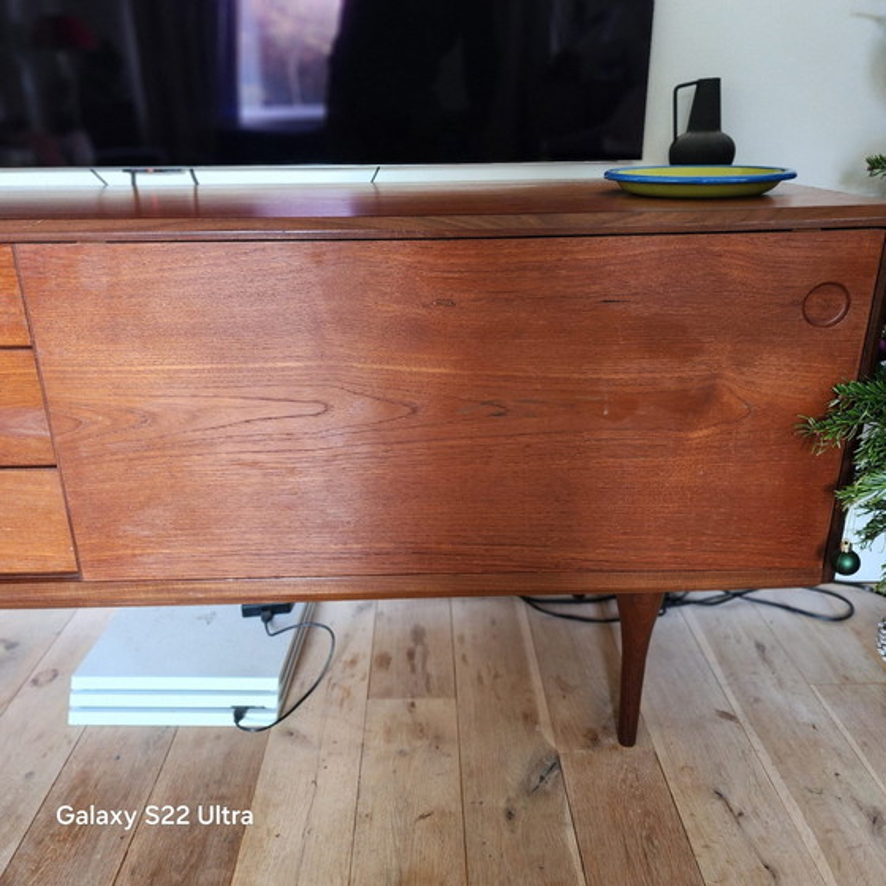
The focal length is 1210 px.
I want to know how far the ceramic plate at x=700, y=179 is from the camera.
Estimated at 4.3 ft.

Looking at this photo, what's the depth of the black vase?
Around 5.2 ft.

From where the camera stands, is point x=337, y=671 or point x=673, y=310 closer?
Point x=673, y=310, by the look of it.

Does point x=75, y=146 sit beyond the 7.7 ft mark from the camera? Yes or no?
No.

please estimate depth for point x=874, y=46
5.3 ft or so.

